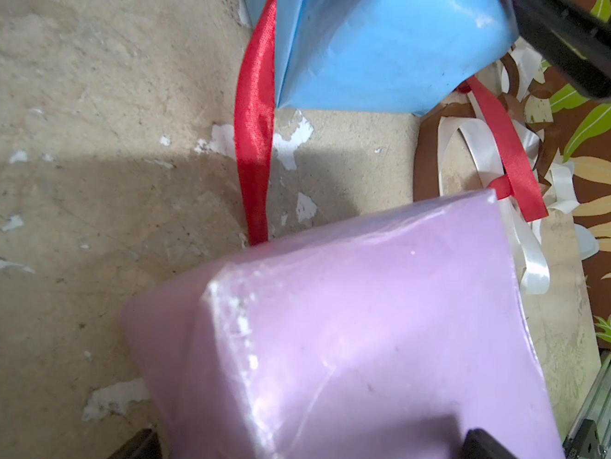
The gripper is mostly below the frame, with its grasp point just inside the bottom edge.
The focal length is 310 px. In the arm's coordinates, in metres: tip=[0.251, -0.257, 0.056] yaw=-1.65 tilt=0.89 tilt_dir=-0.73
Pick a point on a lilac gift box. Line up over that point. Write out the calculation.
Lilac gift box: at (328, 354)
Going straight down, the gripper lands at: (315, 448)
Gap right in the image ≈ -0.013 m (measured in the arm's xy plane; from this camera angle, the point appears right of the landing spot)
Gap up in the image ≈ 0.027 m
Image right, in the arm's axes = (cos(yaw), sin(yaw)) = (cos(-1.65), sin(-1.65)) = (-0.079, -0.997)
Image up, in the arm's axes = (-sin(yaw), cos(yaw)) = (0.997, -0.079)
Move = gap right × image right + gap up × image up = -0.013 × (-0.079, -0.997) + 0.027 × (0.997, -0.079) = (0.028, 0.011) m
New position = tip + move = (0.251, -0.257) + (0.028, 0.011) = (0.279, -0.246) m
Length of the move = √(0.028² + 0.011²) = 0.030 m
Lined up already (within 0.02 m)? 0.030 ≥ 0.02, so no
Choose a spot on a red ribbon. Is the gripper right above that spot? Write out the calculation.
Red ribbon: at (254, 102)
Going straight down, the gripper lands at: (315, 448)
Gap right in the image ≈ -0.008 m
Gap up in the image ≈ 0.132 m
Image right, in the arm's axes = (cos(yaw), sin(yaw)) = (cos(-1.65), sin(-1.65)) = (-0.079, -0.997)
Image up, in the arm's axes = (-sin(yaw), cos(yaw)) = (0.997, -0.079)
Move = gap right × image right + gap up × image up = -0.008 × (-0.079, -0.997) + 0.132 × (0.997, -0.079) = (0.132, -0.002) m
New position = tip + move = (0.251, -0.257) + (0.132, -0.002) = (0.383, -0.259) m
Length of the move = √(0.132² + (-0.002)²) = 0.132 m
Lined up (within 0.02 m)? 0.132 ≥ 0.02, so no
